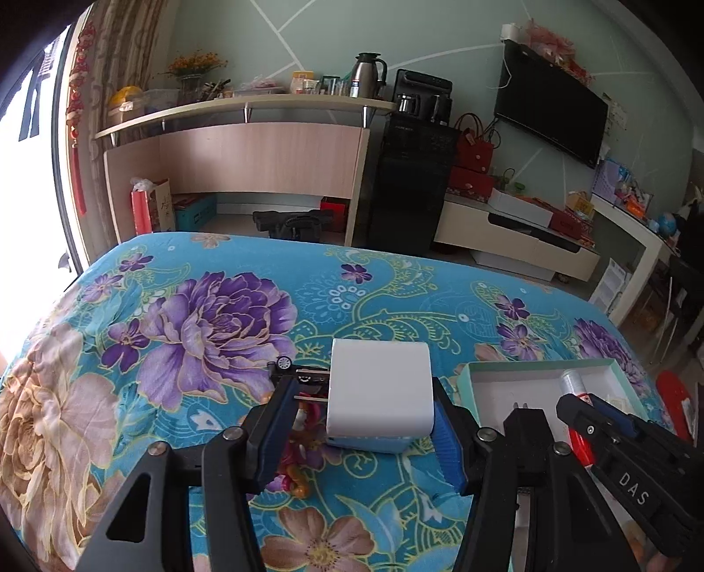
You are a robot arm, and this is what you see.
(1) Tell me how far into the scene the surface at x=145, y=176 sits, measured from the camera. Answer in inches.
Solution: 39.5
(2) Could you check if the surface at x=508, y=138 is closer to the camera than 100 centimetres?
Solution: No
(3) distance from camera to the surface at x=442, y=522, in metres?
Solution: 0.146
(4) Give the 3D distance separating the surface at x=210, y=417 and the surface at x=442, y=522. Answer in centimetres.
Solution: 20.1
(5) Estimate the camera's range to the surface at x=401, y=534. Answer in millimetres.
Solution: 139
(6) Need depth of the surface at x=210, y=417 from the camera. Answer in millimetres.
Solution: 187
